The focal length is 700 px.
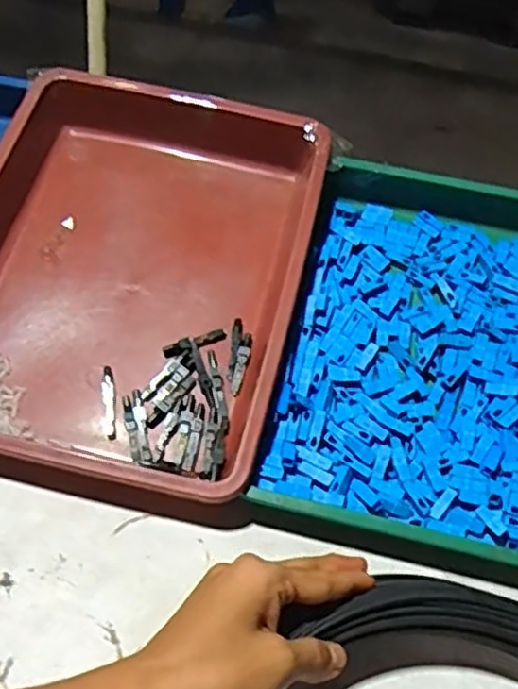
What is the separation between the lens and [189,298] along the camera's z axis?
0.583 meters

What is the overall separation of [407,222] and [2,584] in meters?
0.437

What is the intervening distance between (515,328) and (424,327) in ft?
0.234

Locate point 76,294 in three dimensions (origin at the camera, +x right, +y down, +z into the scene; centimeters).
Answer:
(-15.2, -4.1, 57.9)

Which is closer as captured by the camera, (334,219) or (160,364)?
(160,364)

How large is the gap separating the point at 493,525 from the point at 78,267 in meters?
0.384

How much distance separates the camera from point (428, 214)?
631 mm

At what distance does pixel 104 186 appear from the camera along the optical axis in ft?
2.041

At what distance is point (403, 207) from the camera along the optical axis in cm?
63.4

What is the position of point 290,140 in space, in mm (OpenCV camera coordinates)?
(27, -180, 635)

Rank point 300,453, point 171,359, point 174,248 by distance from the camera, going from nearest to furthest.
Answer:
point 300,453
point 171,359
point 174,248

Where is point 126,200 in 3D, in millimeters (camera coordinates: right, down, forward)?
(-117, -126, 621)

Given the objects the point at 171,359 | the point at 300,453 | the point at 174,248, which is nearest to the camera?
the point at 300,453

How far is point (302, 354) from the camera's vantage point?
21.40 inches

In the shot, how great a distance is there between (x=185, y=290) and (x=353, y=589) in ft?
0.976

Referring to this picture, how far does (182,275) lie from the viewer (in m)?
0.593

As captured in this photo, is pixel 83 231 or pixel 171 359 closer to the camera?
pixel 171 359

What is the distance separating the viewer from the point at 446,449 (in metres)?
0.509

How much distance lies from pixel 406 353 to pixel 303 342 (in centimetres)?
8.3

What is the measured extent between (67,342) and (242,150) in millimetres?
237

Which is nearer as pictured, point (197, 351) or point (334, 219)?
point (197, 351)

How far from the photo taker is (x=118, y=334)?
567 millimetres

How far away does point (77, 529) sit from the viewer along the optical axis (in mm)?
460
